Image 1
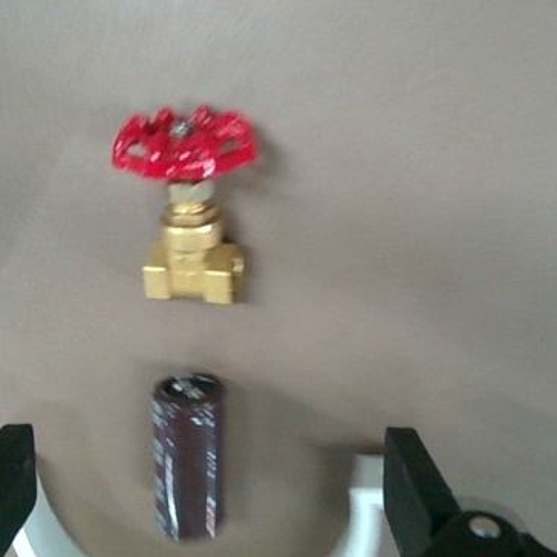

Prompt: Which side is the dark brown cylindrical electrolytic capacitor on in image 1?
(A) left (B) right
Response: (A)

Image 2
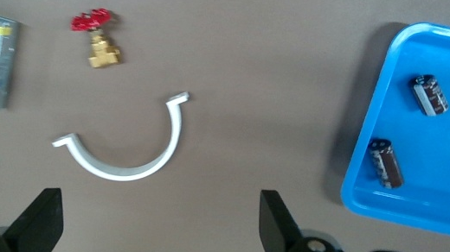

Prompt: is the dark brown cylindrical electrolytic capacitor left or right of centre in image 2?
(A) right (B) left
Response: (A)

